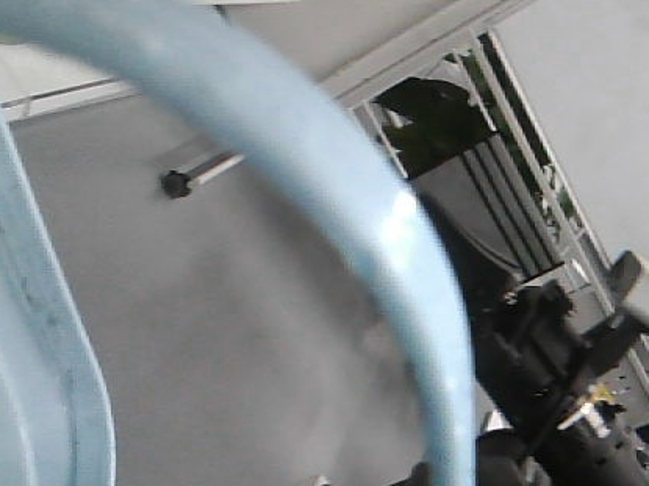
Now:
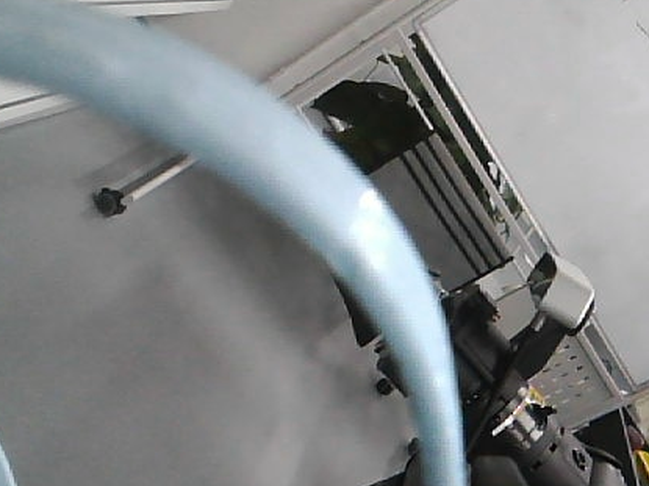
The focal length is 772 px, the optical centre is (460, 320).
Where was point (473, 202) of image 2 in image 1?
[528, 204]
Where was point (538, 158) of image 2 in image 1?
[598, 165]
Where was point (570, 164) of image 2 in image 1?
[629, 173]
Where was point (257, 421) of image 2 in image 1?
[303, 407]
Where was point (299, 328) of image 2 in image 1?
[347, 319]
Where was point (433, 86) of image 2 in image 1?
[499, 87]
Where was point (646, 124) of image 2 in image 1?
out of view
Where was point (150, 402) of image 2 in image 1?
[205, 381]
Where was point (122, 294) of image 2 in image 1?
[184, 275]
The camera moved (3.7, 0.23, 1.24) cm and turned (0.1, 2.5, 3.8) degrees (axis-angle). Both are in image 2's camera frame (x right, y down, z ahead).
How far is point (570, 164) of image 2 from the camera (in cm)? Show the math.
Same point in image 1: (629, 173)
Lens distortion: small
Corrected for the turn = (629, 173) rotated by (-0.1, -2.5, -3.8) degrees = (584, 166)
Disparity in x = 584 − 570 = 14 px
Pixels from centre = 584 − 460 = 124 px
Depth = (focal length × move right − pixels from centre × move ahead) / disparity = (772 × 3.7 − 124 × 1.24) / 14 = (2856.4 − 153.76) / 14 = 2702.64 / 14 = 193.0 cm
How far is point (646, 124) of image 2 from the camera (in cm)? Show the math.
Same point in image 1: out of view, so can't triangulate
Estimated depth ≈ 192.8 cm
